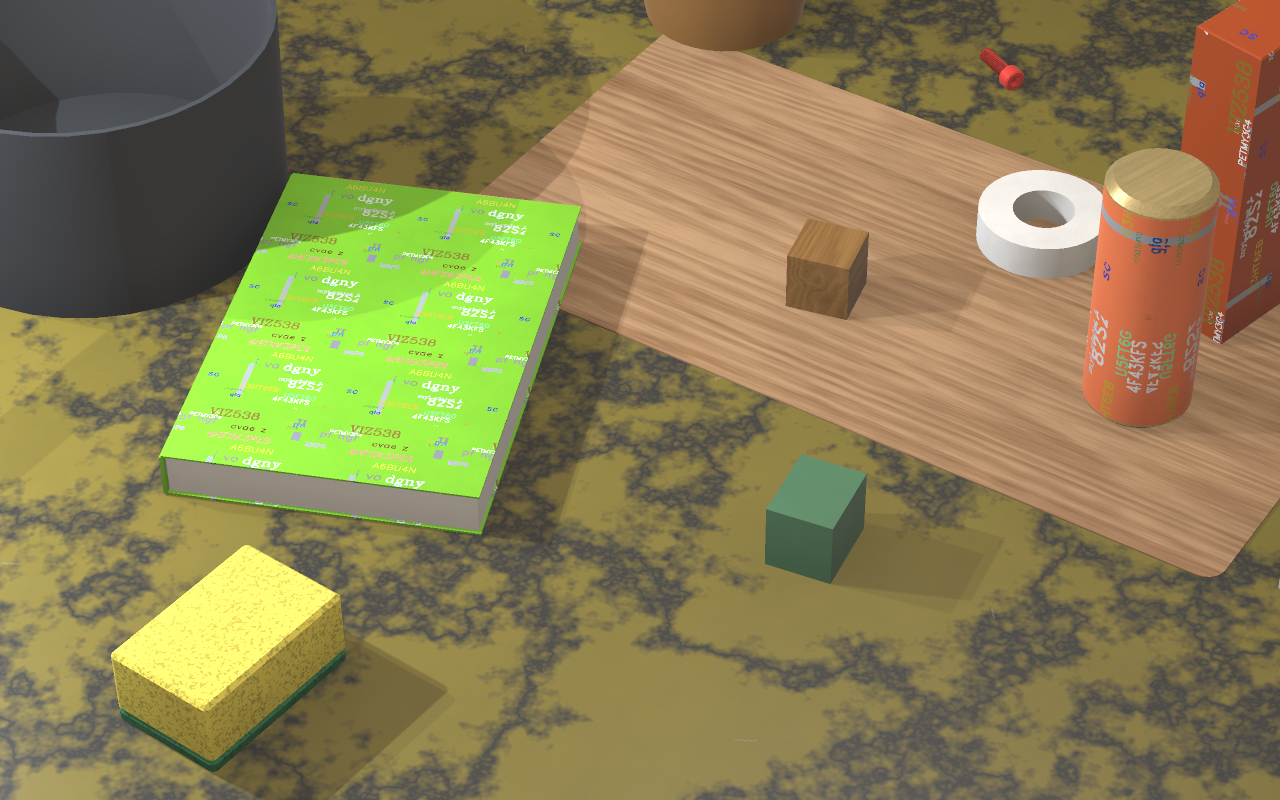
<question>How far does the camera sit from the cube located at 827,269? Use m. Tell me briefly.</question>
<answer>Approximately 1.6m.</answer>
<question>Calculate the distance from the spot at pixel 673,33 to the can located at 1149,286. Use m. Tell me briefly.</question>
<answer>~0.4m</answer>
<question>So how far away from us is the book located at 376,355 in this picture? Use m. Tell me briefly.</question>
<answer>Close to 1.6m.</answer>
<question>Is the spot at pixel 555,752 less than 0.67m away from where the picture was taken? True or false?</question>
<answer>False.</answer>
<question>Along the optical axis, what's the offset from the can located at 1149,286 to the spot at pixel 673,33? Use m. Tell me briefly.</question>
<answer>by 0.3m</answer>
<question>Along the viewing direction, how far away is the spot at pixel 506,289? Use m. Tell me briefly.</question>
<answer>Its depth is about 1.6m.</answer>
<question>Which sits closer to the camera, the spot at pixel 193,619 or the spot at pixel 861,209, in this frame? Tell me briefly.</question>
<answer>The spot at pixel 193,619, it seems.</answer>
